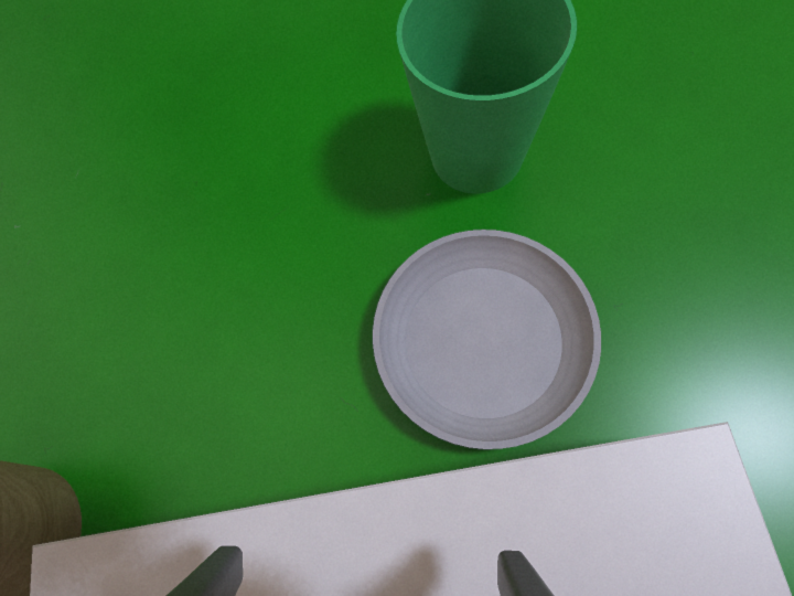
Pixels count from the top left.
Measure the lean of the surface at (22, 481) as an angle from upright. 5 degrees
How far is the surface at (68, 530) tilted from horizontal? 85 degrees
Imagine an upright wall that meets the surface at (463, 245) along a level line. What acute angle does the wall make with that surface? 32 degrees
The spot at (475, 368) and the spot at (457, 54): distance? 157 mm
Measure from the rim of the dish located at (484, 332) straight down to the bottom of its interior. 15 mm
